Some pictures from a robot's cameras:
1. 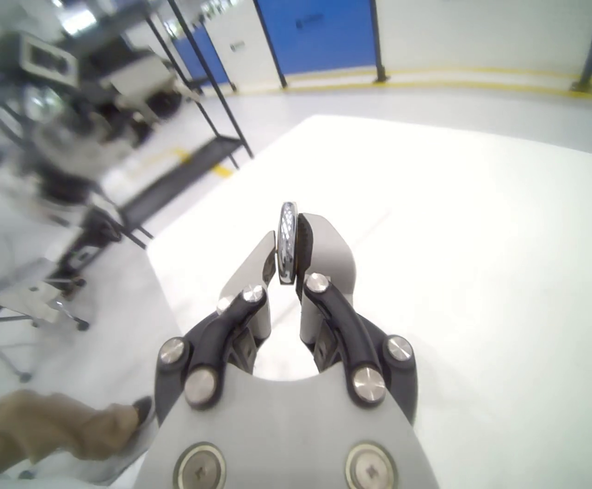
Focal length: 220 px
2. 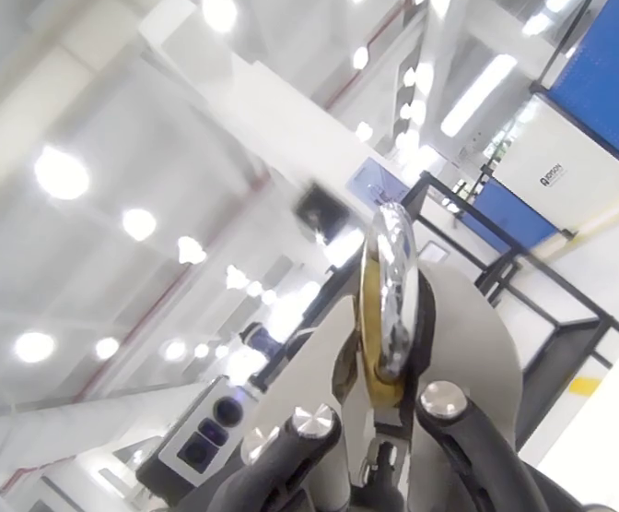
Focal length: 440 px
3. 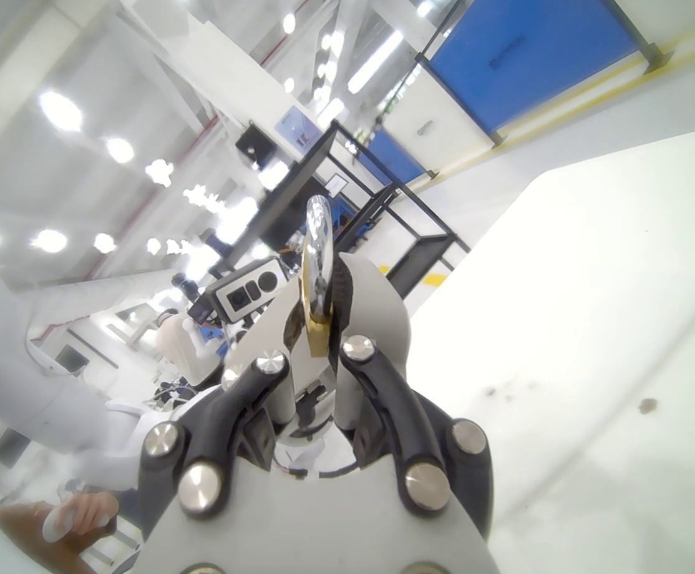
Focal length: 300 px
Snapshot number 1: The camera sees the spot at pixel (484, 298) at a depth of 0.2 meters.
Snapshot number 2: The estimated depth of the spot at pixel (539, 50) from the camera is 5.0 meters.
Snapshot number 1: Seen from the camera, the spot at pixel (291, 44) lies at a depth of 2.4 meters.
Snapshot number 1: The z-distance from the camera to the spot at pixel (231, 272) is 0.4 meters.
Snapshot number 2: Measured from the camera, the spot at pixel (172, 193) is 4.8 meters away.
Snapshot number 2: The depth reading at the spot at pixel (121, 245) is 4.6 meters.
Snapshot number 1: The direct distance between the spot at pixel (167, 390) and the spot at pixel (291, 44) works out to 3.2 meters.
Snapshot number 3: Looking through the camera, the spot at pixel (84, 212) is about 3.7 meters away.
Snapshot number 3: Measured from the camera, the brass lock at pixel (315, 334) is 0.1 meters away.
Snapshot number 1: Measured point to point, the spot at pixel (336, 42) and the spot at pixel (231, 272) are 2.7 meters apart.
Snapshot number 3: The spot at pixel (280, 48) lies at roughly 4.3 meters from the camera.
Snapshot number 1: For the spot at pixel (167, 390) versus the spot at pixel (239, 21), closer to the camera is the spot at pixel (167, 390).
